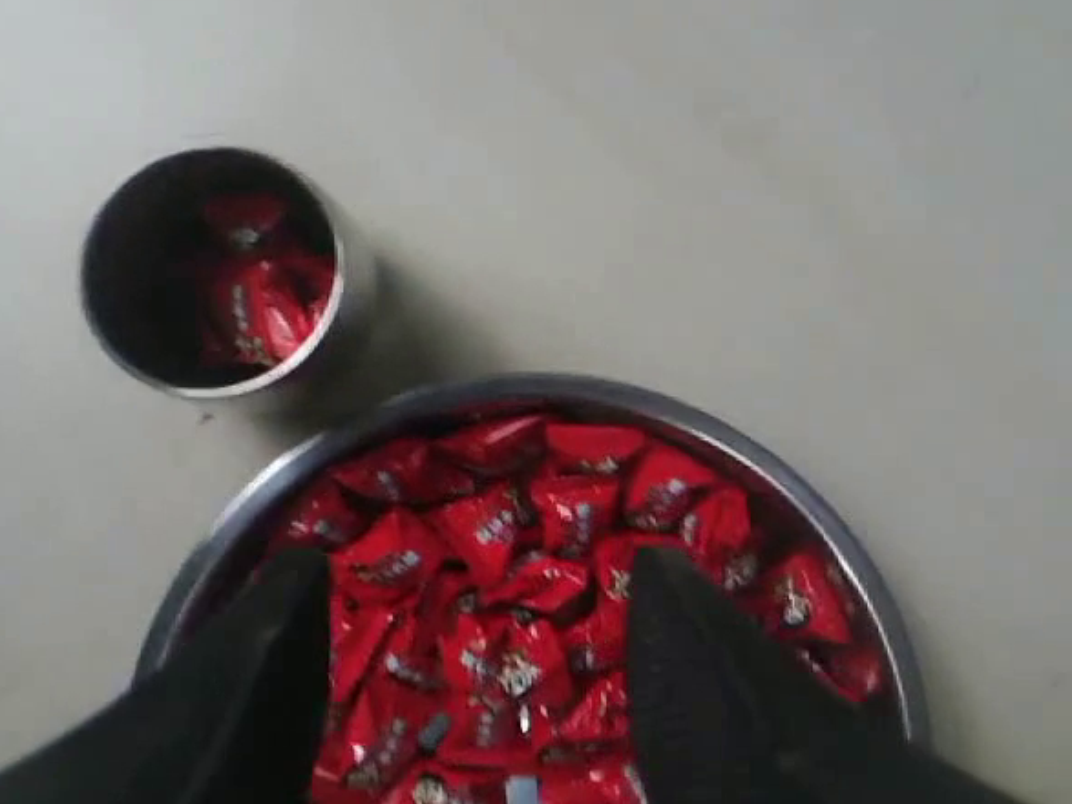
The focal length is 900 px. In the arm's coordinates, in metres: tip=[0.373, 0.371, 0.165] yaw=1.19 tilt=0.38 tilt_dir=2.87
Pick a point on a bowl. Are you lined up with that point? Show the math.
Bowl: pixel (221, 563)
Spot straight below the gripper: (493, 484)
Error right in the image ≈ -0.079 m
Error up in the image ≈ -0.022 m
Image right, in the arm's axes = (cos(yaw), sin(yaw)) = (cos(1.19), sin(1.19)) = (0.372, 0.928)
Image up, in the arm's axes = (-sin(yaw), cos(yaw)) = (-0.928, 0.372)
Move = error right × image right + error up × image up = -0.079 × (0.372, 0.928) + (-0.022) × (-0.928, 0.372) = (-0.009, -0.081) m
Target = tip + move = (0.373, 0.371) + (-0.009, -0.081) = (0.364, 0.290) m
Distance to move = √((-0.009)² + (-0.081)²) = 0.081 m
Lined up (within 0.02 m)? 0.081 ≥ 0.02, so no
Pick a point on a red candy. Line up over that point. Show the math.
Red candy: pixel (599, 450)
Spot straight below the gripper: (493, 484)
Error right in the image ≈ 0.032 m
Error up in the image ≈ 0.013 m
Image right, in the arm's axes = (cos(yaw), sin(yaw)) = (cos(1.19), sin(1.19)) = (0.372, 0.928)
Image up, in the arm's axes = (-sin(yaw), cos(yaw)) = (-0.928, 0.372)
Move = error right × image right + error up × image up = 0.032 × (0.372, 0.928) + 0.013 × (-0.928, 0.372) = (0.000, 0.035) m
Target = tip + move = (0.373, 0.371) + (0.000, 0.035) = (0.373, 0.406) m
Distance to move = √(0.000² + 0.035²) = 0.035 m
Lined up before the move (within 0.02 m)? 0.035 ≥ 0.02, so no
